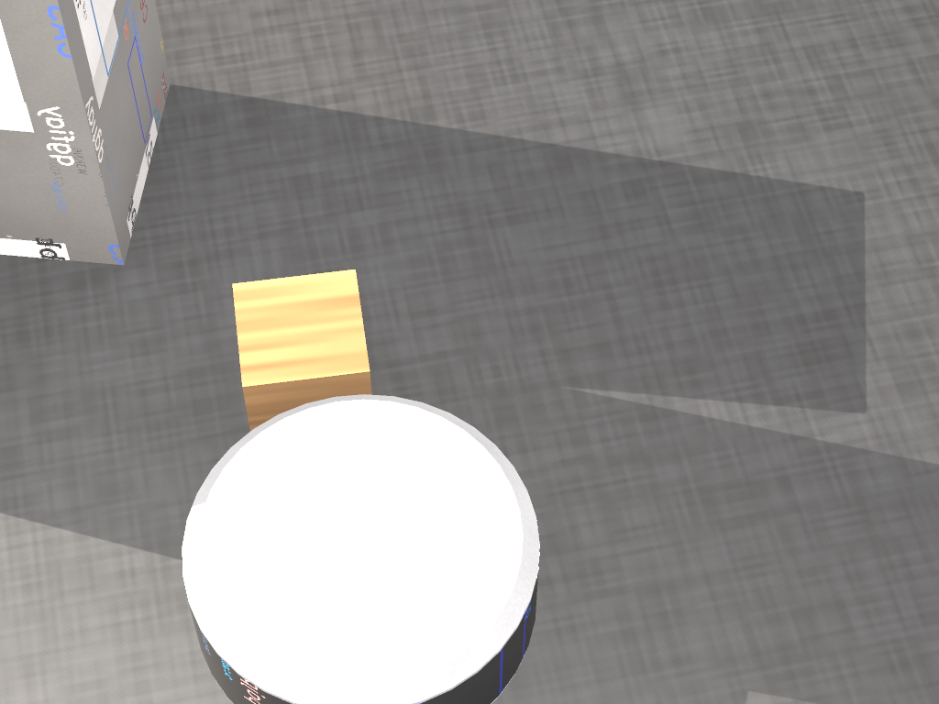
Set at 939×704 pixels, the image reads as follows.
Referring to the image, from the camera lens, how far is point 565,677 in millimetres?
475

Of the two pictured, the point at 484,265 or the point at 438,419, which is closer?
the point at 438,419

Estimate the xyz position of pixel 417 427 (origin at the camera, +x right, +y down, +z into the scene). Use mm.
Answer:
(-13, 19, 474)

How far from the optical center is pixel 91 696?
47.2 centimetres

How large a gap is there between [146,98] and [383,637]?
0.625 feet

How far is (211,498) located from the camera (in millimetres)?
463

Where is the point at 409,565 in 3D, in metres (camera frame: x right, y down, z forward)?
(-0.014, 0.050, 0.453)

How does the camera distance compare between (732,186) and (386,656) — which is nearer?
(386,656)

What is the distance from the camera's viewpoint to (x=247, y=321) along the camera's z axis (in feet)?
1.624

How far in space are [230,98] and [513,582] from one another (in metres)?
0.200

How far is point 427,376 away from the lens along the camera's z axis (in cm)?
52.4

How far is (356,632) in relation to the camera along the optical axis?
1.455ft

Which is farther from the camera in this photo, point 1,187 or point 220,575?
point 1,187

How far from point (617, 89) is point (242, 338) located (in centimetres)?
15.5

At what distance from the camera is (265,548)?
455 mm

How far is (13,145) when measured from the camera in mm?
504

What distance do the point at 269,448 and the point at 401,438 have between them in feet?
0.105
